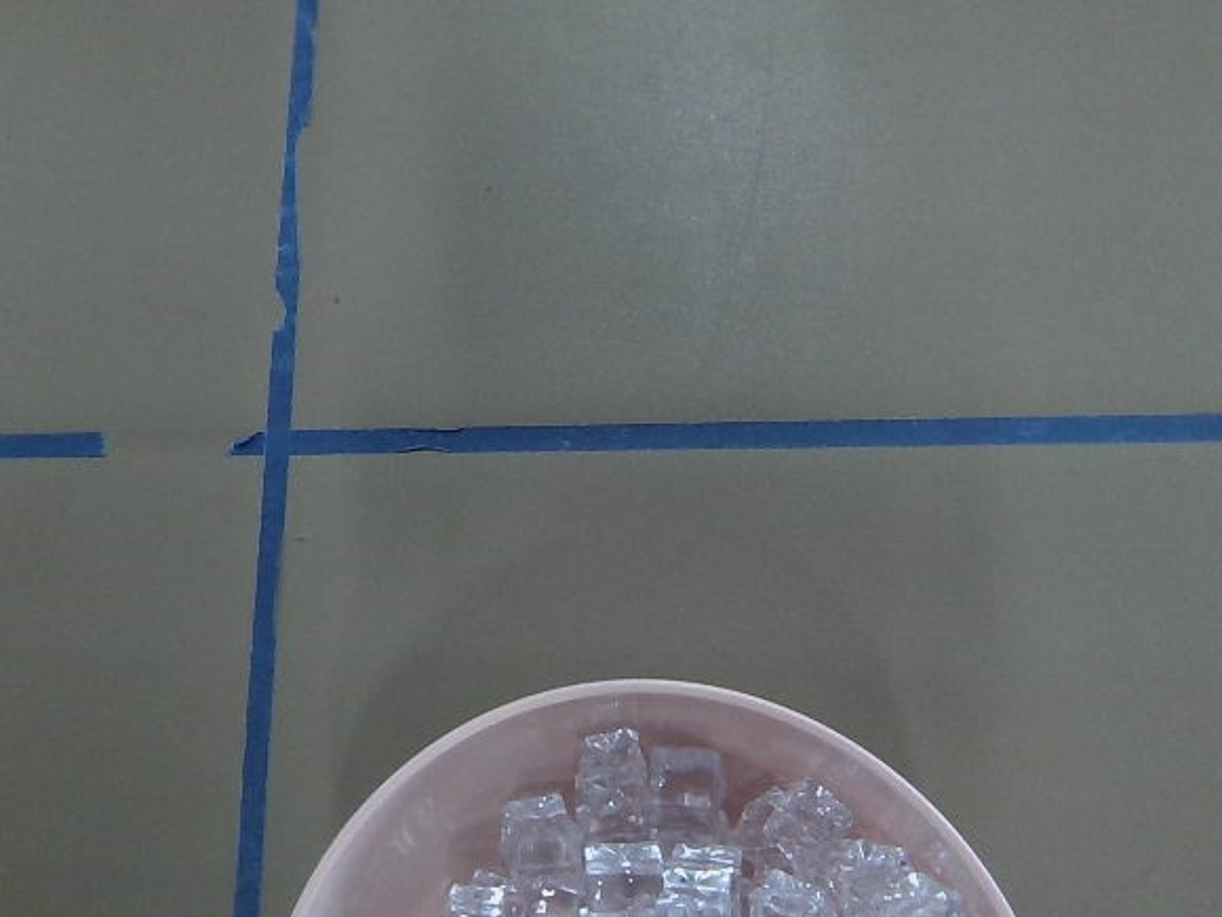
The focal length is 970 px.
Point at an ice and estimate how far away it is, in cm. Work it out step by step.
Location: (612, 770)
Edges: (576, 784), (645, 784)
Size in the image = 645 - 576 = 69 px
Physical size ~ 2.2 cm
Depth = focal length * physical size / size in the image = 970 * 2.2 / 69 = 30.9 cm
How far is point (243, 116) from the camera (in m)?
0.41
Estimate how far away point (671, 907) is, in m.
0.29
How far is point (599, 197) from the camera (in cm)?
38.6
